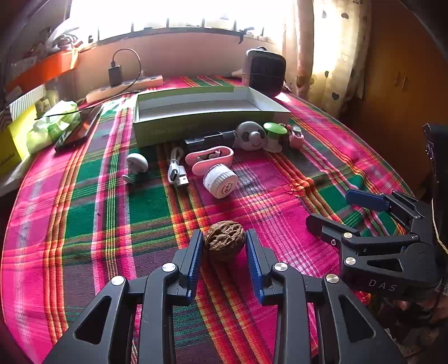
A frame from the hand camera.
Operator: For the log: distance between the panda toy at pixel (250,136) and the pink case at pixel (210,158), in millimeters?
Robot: That's roughly 63 mm.
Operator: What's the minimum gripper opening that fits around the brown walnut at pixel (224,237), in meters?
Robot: About 0.028 m across.
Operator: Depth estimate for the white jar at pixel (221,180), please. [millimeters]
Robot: Roughly 141 mm.
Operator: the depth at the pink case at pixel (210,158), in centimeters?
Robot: 18.2 cm.
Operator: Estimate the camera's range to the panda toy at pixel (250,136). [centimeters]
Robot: Close to 20.7 cm.
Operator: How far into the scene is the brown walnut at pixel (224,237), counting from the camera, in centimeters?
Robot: Depth: 10.6 cm.
